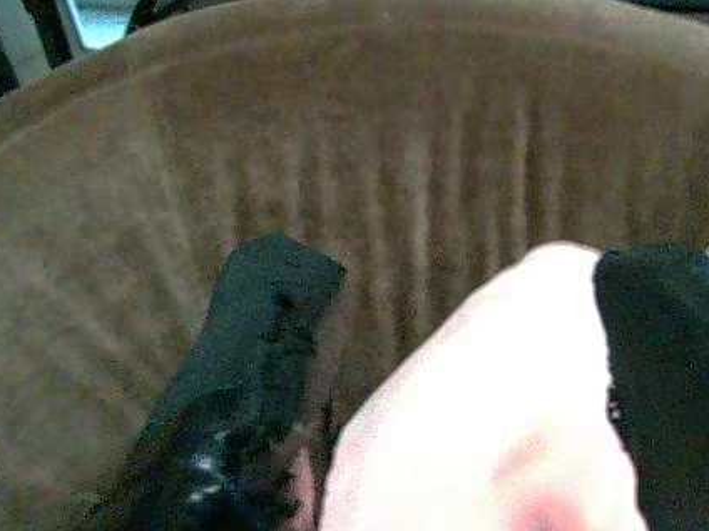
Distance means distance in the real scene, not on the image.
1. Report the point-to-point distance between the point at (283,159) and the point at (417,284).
The vector from the point at (283,159) to the point at (417,284) has a length of 5.7 in.
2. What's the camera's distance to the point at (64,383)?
The estimated depth of the point at (64,383) from the camera is 21.3 in.
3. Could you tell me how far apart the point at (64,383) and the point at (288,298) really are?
The point at (64,383) and the point at (288,298) sit about 20.3 in from each other.
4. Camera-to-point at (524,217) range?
In this image, the depth of the point at (524,217) is roughly 19.7 in.
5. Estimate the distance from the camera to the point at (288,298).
The point at (288,298) has a depth from the camera of 3.1 in.
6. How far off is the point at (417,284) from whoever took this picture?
The range from the camera to the point at (417,284) is 21.3 in.
